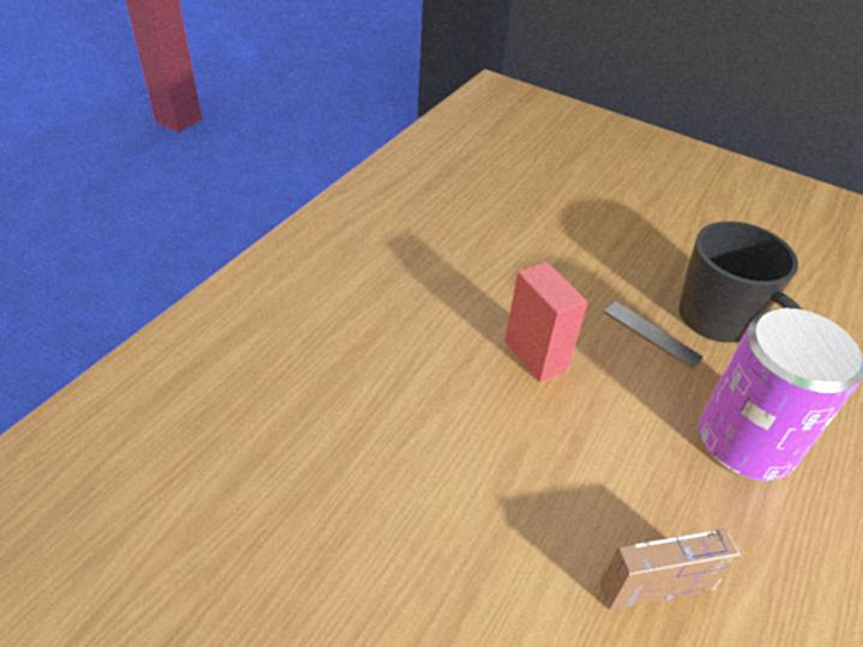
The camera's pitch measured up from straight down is 44 deg.
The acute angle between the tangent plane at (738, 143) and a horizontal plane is 90 deg.
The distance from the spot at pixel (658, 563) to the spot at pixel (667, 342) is 0.24 m.
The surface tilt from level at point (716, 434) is 90 deg.
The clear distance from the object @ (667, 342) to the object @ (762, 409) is 0.04 m.
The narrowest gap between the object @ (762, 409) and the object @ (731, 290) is 0.04 m.
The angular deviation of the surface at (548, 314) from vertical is 1 deg.
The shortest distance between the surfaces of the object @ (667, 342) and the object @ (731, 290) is 0.02 m.
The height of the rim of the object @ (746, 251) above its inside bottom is 0.07 m.
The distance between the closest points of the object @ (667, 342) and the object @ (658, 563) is 0.18 m.
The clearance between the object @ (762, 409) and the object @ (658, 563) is 0.08 m.
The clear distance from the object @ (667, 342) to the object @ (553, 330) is 0.07 m.
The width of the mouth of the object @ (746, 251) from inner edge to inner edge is 0.07 m.
